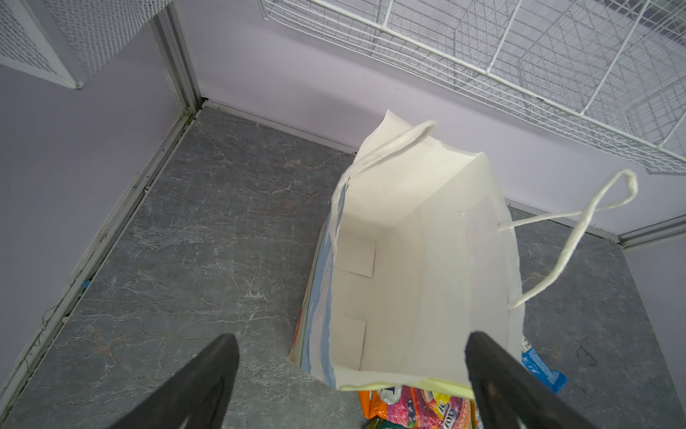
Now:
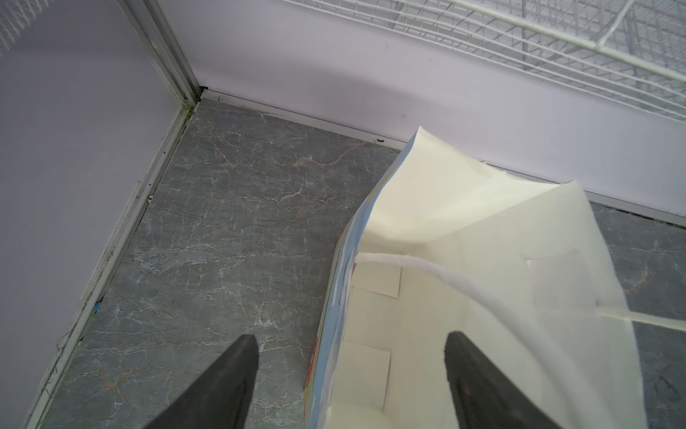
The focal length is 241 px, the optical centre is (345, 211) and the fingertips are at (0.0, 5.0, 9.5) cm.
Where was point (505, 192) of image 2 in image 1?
[444, 162]
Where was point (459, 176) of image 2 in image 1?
[412, 146]
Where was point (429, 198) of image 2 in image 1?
[395, 171]
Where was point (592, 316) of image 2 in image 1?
[496, 233]
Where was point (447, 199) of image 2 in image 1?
[407, 171]
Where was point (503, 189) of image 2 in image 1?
[442, 159]
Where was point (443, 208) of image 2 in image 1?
[405, 181]
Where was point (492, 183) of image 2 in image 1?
[433, 151]
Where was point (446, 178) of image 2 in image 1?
[404, 151]
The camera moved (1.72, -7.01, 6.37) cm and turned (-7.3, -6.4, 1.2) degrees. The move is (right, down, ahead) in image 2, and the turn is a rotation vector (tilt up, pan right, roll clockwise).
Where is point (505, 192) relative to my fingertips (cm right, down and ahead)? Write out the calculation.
Same point in image 1: (444, 162)
Lens distortion: small
Corrected for the turn = (444, 162) rotated by (7.3, 6.4, -1.2) degrees = (480, 123)
Disparity in y = 123 - 192 = -69 px
Pixels from centre = 123 - 211 = -88 px
Depth = (focal length * move down - pixels from centre * move ahead) / disparity = (241 * (-7.01) - (-88) * 6.37) / (-69) = (-1689.41 - (-560.56)) / (-69) = -1128.85 / (-69) = 16.4 cm
Right of the camera = (x - centre x) * depth / focal length = (505 - 345) * 16.4 / 241 = 10.9 cm
Down from the camera = (y - centre y) * depth / focal length = (192 - 211) * 16.4 / 241 = -1.3 cm
Offset = (right, down, depth) - fingertips = (10.9, -1.3, 16.4) - (0.0, 5.0, 9.5) = (10.9, -6.3, 6.9) cm
If I closed now, would that point be between the fingertips? no
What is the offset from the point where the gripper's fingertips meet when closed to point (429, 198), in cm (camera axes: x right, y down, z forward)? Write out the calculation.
Same point in image 1: (395, 171)
Lens distortion: small
Corrected for the turn = (395, 171) rotated by (7.3, 6.4, -1.2) degrees = (425, 135)
Disparity in y = 135 - 198 = -63 px
Pixels from centre = 135 - 211 = -76 px
Depth = (focal length * move down - pixels from centre * move ahead) / disparity = (241 * (-7.01) - (-76) * 6.37) / (-63) = (-1689.41 - (-484.12)) / (-63) = -1205.29 / (-63) = 19.1 cm
Right of the camera = (x - centre x) * depth / focal length = (429 - 345) * 19.1 / 241 = 6.7 cm
Down from the camera = (y - centre y) * depth / focal length = (198 - 211) * 19.1 / 241 = -1.0 cm
Offset = (right, down, depth) - fingertips = (6.7, -1.0, 19.1) - (0.0, 5.0, 9.5) = (6.7, -6.0, 9.6) cm
If I closed now, would that point be between the fingertips? no
